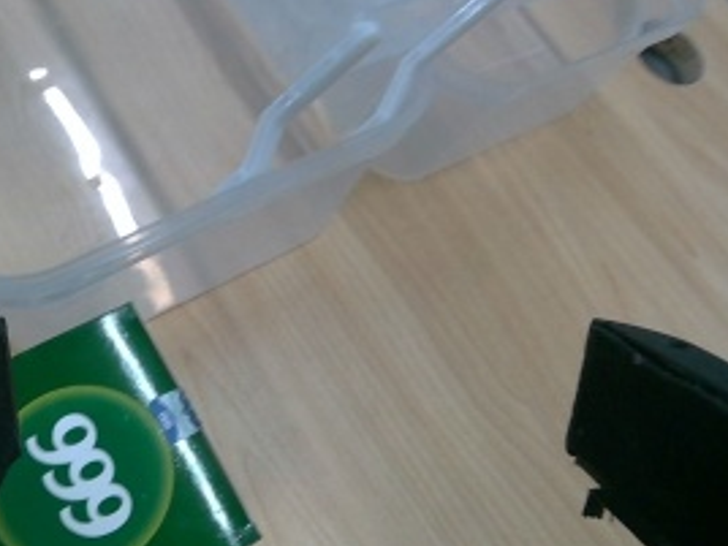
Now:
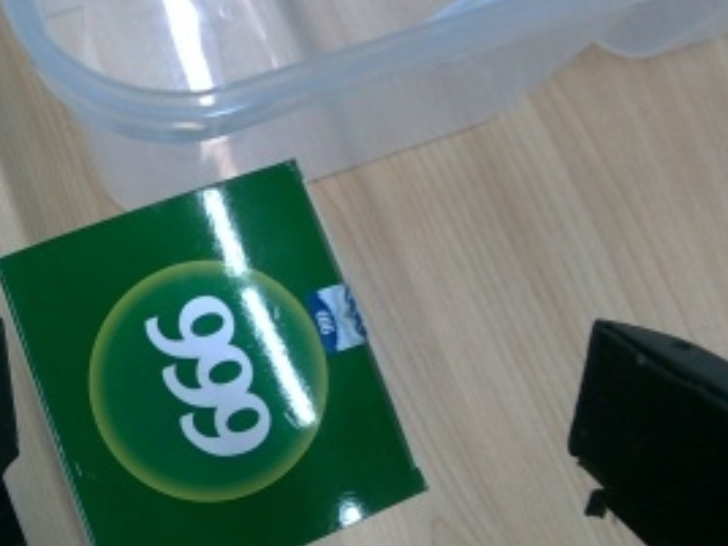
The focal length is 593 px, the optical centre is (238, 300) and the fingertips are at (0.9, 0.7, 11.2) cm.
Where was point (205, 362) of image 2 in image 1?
[75, 465]
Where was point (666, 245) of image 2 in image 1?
[469, 316]
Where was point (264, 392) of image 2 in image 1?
[125, 481]
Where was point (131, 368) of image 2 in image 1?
[18, 478]
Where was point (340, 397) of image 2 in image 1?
[184, 477]
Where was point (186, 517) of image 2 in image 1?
out of view
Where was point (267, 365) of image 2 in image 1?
[125, 459]
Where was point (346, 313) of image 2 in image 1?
[182, 411]
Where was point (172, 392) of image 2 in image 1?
[51, 492]
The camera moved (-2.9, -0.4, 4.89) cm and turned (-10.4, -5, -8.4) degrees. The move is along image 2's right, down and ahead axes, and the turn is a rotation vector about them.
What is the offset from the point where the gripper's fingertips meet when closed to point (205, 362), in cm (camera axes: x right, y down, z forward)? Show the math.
Same point in image 1: (75, 465)
Lens distortion: small
With the camera's turn undone = (75, 465) rotated by (10.4, 5, 8.4) degrees = (120, 331)
Disparity in x = 120 - 205 = -85 px
Pixels from centre = 120 - 238 = -118 px
Depth = (focal length · move right - pixels from centre · move ahead) / disparity = (593 · (-2.9) - (-118) · 4.89) / (-85) = (-1719.7 - (-577.02)) / (-85) = -1142.68 / (-85) = 13.4 cm
Right of the camera = (x - centre x) · depth / focal length = (205 - 238) · 13.4 / 593 = -0.7 cm
Down from the camera = (y - centre y) · depth / focal length = (362 - 300) · 13.4 / 593 = 1.4 cm
Offset = (right, down, depth) - fingertips = (-0.7, 1.4, 13.4) - (0.9, 0.7, 11.2) = (-1.6, 0.7, 2.2) cm
Would the fingertips close on that exact spot? no
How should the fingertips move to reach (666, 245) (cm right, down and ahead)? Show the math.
Same point in image 1: (469, 316)
Lens distortion: small
With the camera's turn undone = (469, 316) rotated by (10.4, 5, 8.4) degrees = (536, 246)
Disparity in x = 536 - 666 = -130 px
Pixels from centre = 536 - 238 = 298 px
Depth = (focal length · move right - pixels from centre · move ahead) / disparity = (593 · (-2.9) - 298 · 4.89) / (-130) = (-1719.7 - 1457.22) / (-130) = -3176.92 / (-130) = 24.4 cm
Right of the camera ≈ 17.8 cm
Down from the camera ≈ -2.3 cm
Offset = (right, down, depth) - fingertips = (17.8, -2.3, 24.4) - (0.9, 0.7, 11.2) = (16.9, -3.0, 13.2) cm
Would the fingertips close on that exact spot? no
